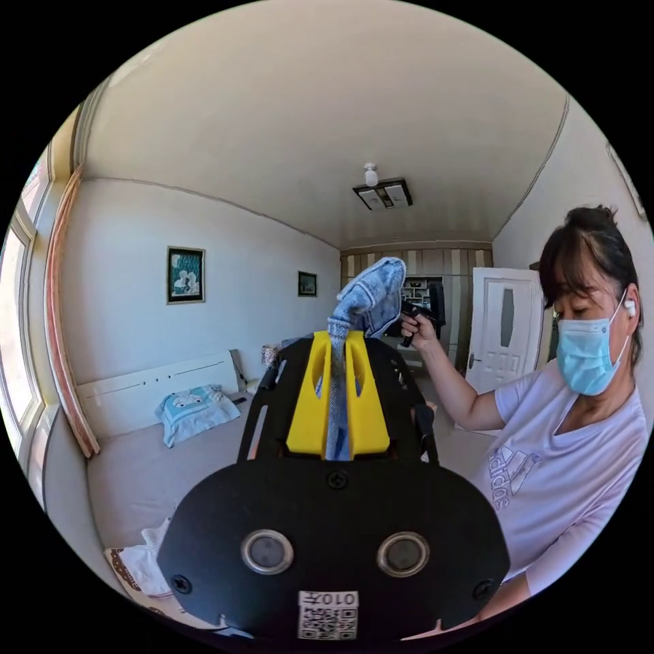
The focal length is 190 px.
the pillow @ (194,412) distance to camera: 1.7 m.
measured distance the point at (205,363) to the pillow @ (194,412): 0.8 m.
lens-to-point at (376,165) distance: 1.7 m.
